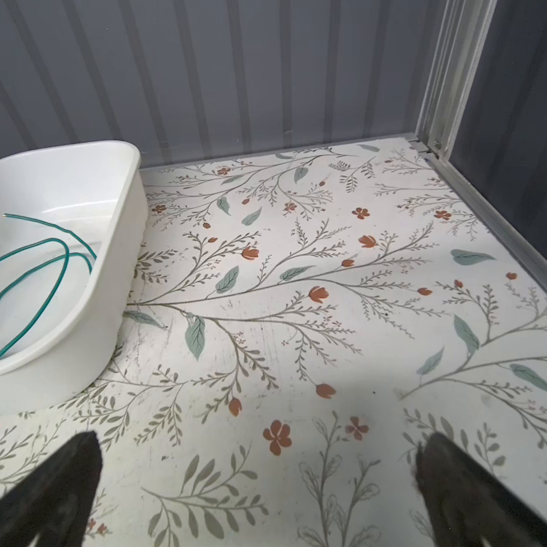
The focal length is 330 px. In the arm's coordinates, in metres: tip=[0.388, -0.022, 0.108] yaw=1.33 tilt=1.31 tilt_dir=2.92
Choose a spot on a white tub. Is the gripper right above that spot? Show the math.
White tub: at (109, 303)
Spot straight below the gripper: (271, 536)
Gap right in the image ≈ -0.103 m
Gap up in the image ≈ 0.114 m
Image right, in the arm's axes = (cos(yaw), sin(yaw)) = (cos(1.33), sin(1.33)) = (0.238, 0.971)
Image up, in the arm's axes = (-sin(yaw), cos(yaw)) = (-0.971, 0.238)
Move = gap right × image right + gap up × image up = -0.103 × (0.238, 0.971) + 0.114 × (-0.971, 0.238) = (-0.135, -0.073) m
Goal = tip + move = (0.388, -0.022) + (-0.135, -0.073) = (0.253, -0.095) m
Length of the move = √((-0.135)² + (-0.073)²) = 0.153 m
Lined up (within 0.02 m)? 0.153 ≥ 0.02, so no
